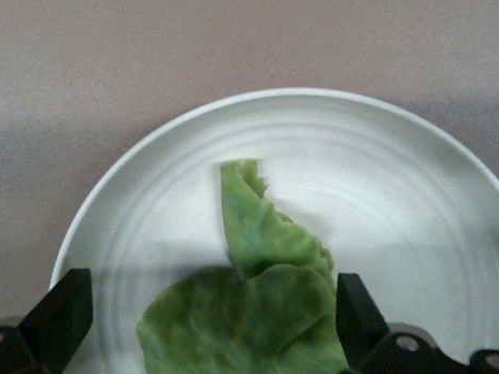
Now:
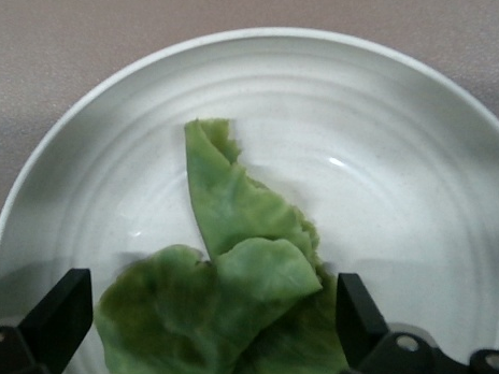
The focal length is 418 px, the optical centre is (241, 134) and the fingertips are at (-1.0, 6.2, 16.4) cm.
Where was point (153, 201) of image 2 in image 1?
[189, 228]
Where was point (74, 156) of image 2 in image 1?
[123, 190]
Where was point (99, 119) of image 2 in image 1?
[146, 160]
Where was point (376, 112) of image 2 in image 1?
[384, 155]
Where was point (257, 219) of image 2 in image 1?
[283, 247]
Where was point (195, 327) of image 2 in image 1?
[229, 340]
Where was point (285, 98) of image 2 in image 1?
[307, 142]
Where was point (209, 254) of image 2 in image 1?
[239, 276]
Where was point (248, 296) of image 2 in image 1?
[276, 314]
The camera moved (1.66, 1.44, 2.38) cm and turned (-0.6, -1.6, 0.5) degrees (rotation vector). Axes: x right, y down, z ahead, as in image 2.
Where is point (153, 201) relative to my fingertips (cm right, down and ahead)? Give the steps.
Match in image 1: (189, 228)
Lens distortion: small
Without the rotation = (189, 228) rotated by (0.6, 1.6, -0.5) degrees = (202, 224)
Parallax in x = 202 − 153 = 49 px
Pixels from centre = 202 − 241 = -39 px
Depth = (focal length × move right − pixels from centre × move ahead) / parallax = (418 × 1.66 − (-39) × 2.38) / 49 = (693.88 − (-92.82)) / 49 = 786.7 / 49 = 16.1 cm
Right of the camera = (x − centre x) × depth / focal length = (153 − 241) × 16.1 / 418 = -3.4 cm
Down from the camera = (y − centre y) × depth / focal length = (201 − 134) × 16.1 / 418 = 2.6 cm
From the fingertips = (right, down, depth) − fingertips = (-3.4, 2.6, 16.1) − (-1.0, 6.2, 16.4) = (-2.4, -3.6, -0.3) cm
Between the fingers? no
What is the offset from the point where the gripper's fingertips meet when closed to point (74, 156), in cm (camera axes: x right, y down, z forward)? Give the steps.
Match in image 1: (123, 190)
Lens distortion: small
Without the rotation = (123, 190) rotated by (0.6, 1.6, -0.5) degrees = (136, 186)
Parallax in x = 136 − 74 = 62 px
Pixels from centre = 136 − 241 = -105 px
Depth = (focal length × move right − pixels from centre × move ahead) / parallax = (418 × 1.66 − (-105) × 2.38) / 62 = (693.88 − (-249.9)) / 62 = 943.78 / 62 = 15.2 cm
Right of the camera = (x − centre x) × depth / focal length = (74 − 241) × 15.2 / 418 = -6.1 cm
Down from the camera = (y − centre y) × depth / focal length = (156 − 134) × 15.2 / 418 = 0.8 cm
From the fingertips = (right, down, depth) − fingertips = (-6.1, 0.8, 15.2) − (-1.0, 6.2, 16.4) = (-5.1, -5.4, -1.2) cm
Between the fingers? no
